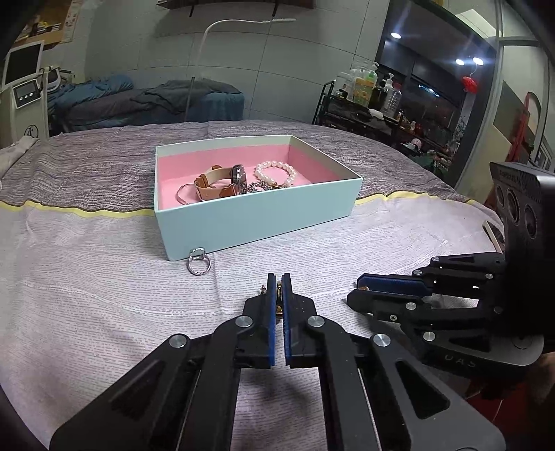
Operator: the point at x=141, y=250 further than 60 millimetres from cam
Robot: Yes
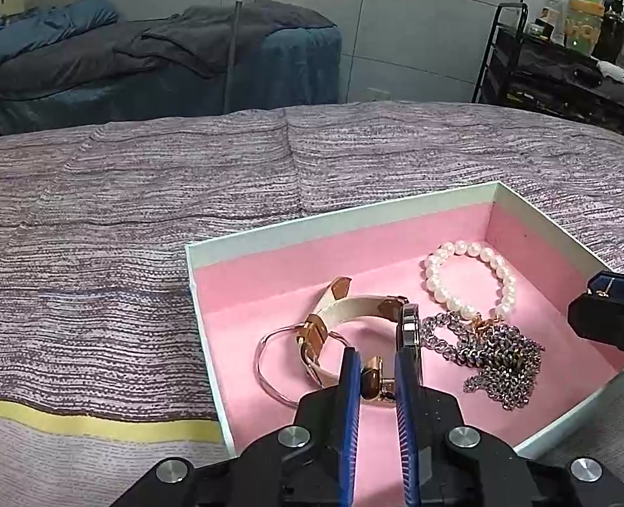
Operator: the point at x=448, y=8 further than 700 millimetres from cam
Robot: Yes
